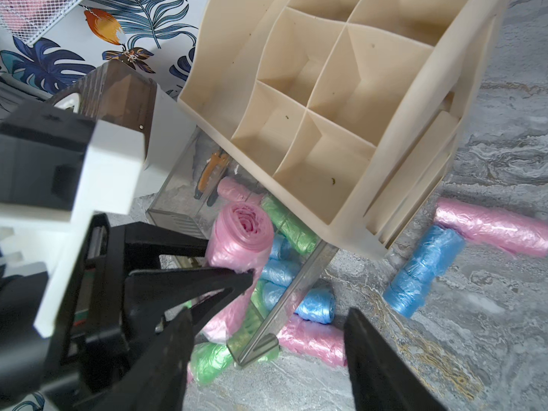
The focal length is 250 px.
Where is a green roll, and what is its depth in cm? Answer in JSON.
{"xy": [303, 238], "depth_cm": 39.0}
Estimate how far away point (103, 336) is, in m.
0.119
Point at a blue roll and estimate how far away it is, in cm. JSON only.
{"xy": [315, 309], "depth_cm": 34.9}
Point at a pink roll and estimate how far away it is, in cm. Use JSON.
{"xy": [519, 234], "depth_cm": 27.5}
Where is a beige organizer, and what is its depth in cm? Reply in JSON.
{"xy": [343, 50], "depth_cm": 15.8}
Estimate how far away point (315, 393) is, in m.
0.348
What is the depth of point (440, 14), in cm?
16.2
